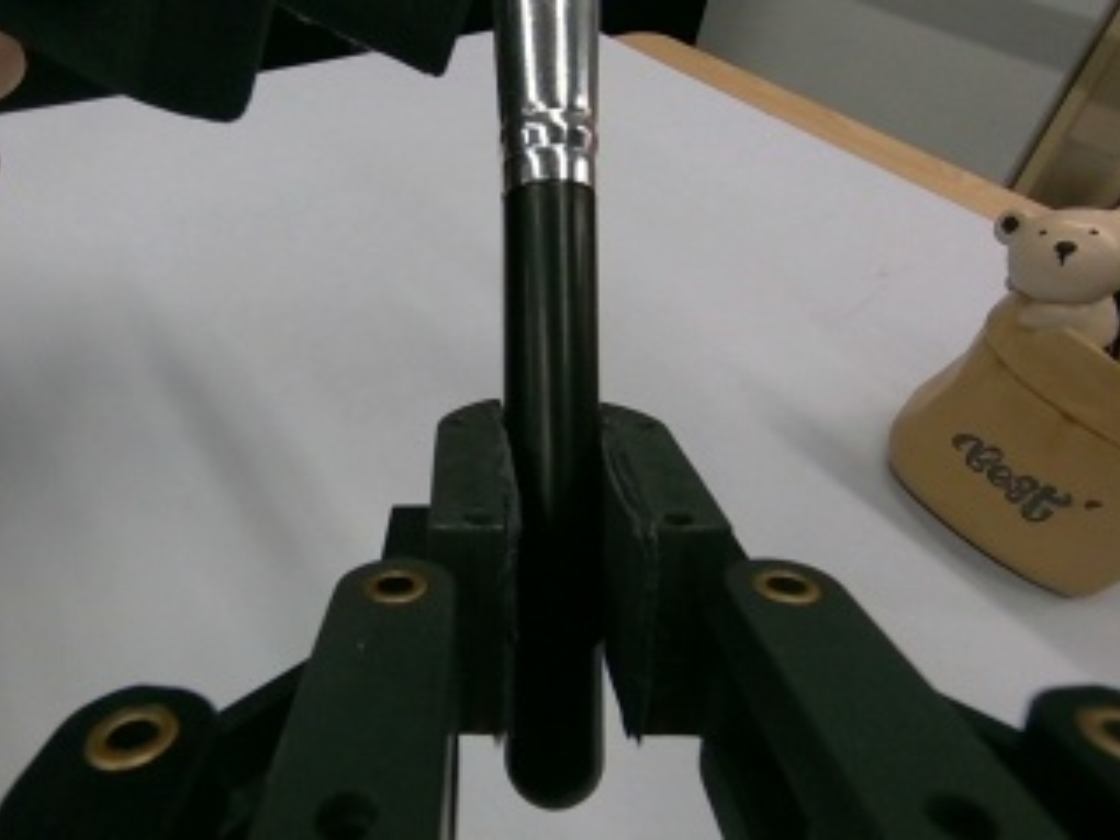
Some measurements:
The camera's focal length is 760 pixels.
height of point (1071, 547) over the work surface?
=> 2 centimeters
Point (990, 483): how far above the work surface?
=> 3 centimeters
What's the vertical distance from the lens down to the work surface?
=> 19 centimeters
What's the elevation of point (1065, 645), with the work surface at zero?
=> 0 centimeters
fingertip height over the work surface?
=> 11 centimeters
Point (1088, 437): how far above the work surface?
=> 6 centimeters
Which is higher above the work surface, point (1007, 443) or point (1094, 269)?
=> point (1094, 269)
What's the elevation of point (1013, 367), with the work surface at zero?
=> 6 centimeters
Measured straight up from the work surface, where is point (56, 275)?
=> 0 centimeters
